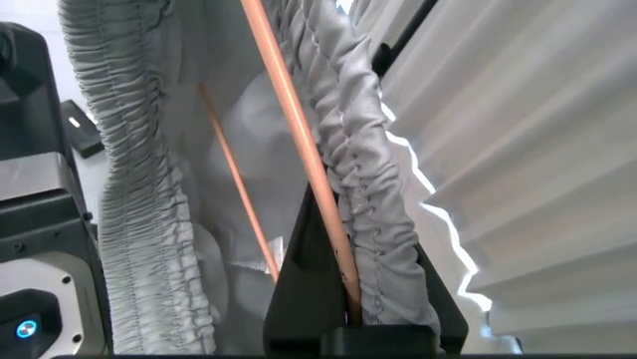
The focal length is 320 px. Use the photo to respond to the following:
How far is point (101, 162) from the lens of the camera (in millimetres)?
1058

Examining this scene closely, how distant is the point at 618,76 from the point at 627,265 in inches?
20.89

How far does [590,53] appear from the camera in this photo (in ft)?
2.986

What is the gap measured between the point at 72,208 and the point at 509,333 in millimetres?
1427

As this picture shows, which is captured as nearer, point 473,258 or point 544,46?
point 544,46

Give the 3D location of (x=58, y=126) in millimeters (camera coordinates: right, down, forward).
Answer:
(-322, -64, 396)

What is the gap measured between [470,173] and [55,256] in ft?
4.336

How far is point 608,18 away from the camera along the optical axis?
0.867m

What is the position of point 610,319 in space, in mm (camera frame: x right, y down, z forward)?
(878, 422, 935)

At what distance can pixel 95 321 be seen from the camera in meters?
0.333

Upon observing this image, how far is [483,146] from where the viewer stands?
1.253 meters

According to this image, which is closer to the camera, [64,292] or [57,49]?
[64,292]

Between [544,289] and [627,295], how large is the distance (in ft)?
0.717

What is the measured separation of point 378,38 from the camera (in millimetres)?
1593

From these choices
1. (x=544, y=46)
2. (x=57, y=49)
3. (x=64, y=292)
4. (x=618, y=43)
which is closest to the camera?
(x=64, y=292)

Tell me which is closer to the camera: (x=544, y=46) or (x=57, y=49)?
(x=544, y=46)

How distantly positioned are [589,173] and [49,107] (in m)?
1.294

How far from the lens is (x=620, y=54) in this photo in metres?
0.854

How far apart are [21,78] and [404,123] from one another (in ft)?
4.675

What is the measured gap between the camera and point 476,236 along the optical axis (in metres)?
1.338

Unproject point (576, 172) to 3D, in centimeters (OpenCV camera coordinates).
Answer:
(81.6, -1.7, 98.6)

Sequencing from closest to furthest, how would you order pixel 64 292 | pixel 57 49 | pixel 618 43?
1. pixel 64 292
2. pixel 618 43
3. pixel 57 49

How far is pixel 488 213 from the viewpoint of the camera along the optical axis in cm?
128.5
